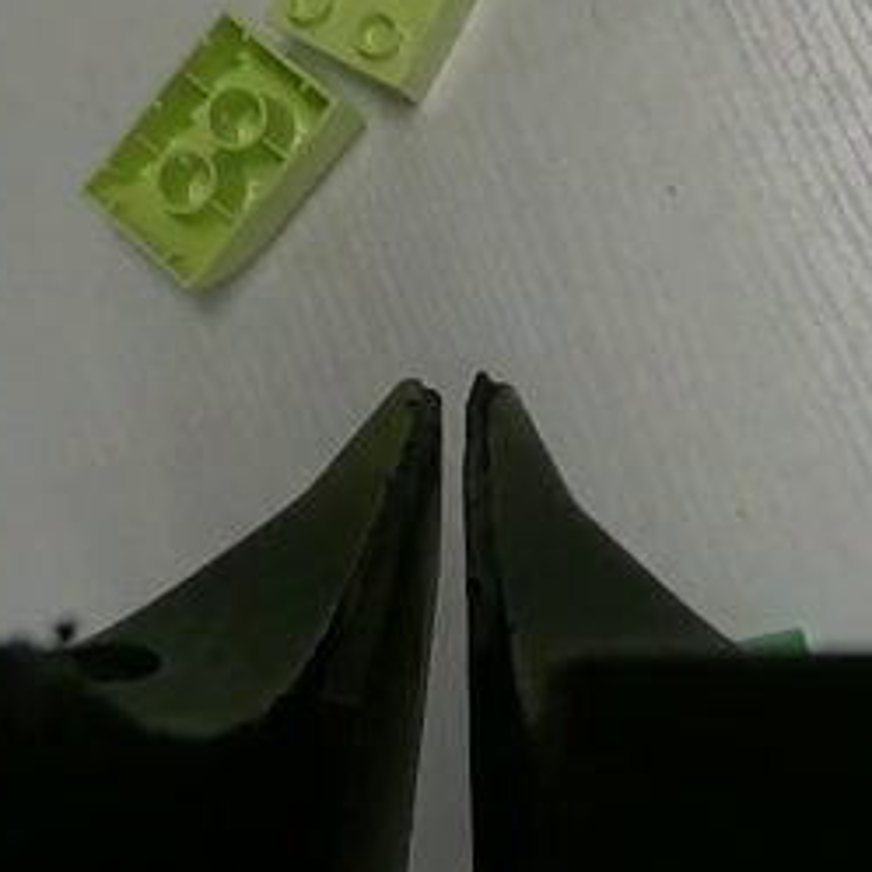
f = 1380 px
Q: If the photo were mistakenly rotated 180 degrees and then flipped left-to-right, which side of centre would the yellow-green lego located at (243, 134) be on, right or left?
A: left
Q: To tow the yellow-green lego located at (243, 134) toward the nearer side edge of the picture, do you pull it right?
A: no
